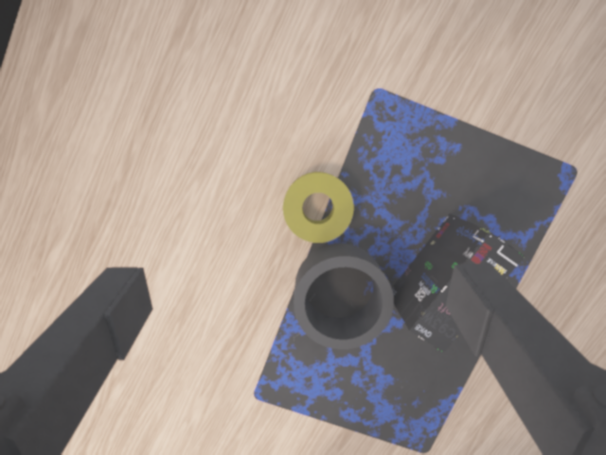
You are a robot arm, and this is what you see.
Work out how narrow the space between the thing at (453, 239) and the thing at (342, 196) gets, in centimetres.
8.4 cm.

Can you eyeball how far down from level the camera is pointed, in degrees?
78 degrees.

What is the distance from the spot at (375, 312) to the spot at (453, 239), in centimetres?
10.5 cm.

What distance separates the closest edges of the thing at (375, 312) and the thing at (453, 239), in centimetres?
0.6 cm.

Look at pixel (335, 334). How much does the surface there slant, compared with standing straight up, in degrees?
1 degree.

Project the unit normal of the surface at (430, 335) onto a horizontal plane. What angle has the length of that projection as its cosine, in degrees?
90 degrees.

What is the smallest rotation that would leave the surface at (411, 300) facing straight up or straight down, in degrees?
90 degrees.

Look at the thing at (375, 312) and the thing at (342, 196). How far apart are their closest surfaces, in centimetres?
0.9 cm.

